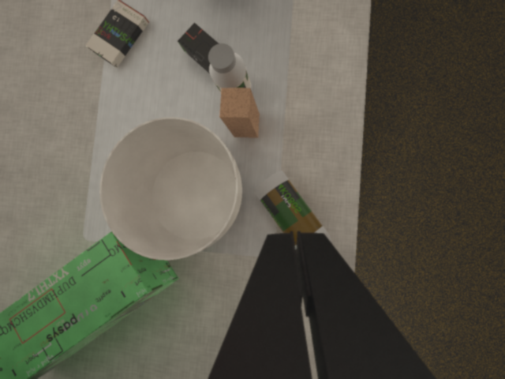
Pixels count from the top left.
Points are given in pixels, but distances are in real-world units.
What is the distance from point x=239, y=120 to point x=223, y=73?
5.8 cm.
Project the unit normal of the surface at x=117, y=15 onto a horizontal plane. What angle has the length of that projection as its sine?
0°.
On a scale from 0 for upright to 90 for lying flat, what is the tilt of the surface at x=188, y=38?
90°.
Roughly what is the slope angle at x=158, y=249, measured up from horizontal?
84°.
